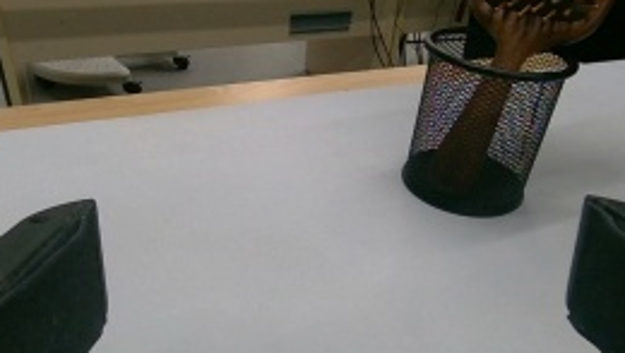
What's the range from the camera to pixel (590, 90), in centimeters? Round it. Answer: It's 57 centimeters away.
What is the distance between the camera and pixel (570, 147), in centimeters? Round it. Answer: Somewhere near 44 centimeters.
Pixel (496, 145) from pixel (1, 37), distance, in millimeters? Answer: It comes to 1297 millimeters.
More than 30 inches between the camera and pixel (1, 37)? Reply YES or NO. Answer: YES
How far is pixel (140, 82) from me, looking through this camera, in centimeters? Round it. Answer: Roughly 192 centimeters.
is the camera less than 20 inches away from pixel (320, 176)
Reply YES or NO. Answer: YES
